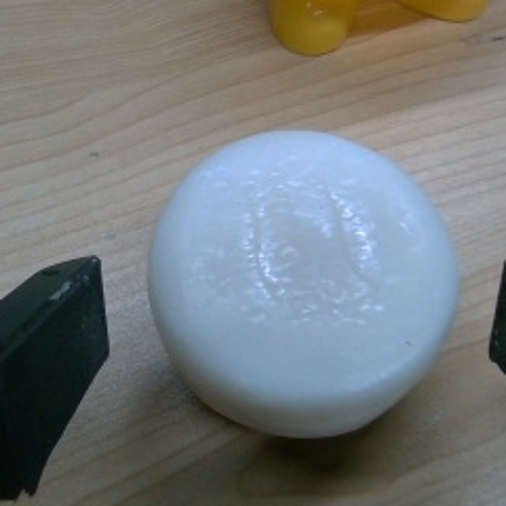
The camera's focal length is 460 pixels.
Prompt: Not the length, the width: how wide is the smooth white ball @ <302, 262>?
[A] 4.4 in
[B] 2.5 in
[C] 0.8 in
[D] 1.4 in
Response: B

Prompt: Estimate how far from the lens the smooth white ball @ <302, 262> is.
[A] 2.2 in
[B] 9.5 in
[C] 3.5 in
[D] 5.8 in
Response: C

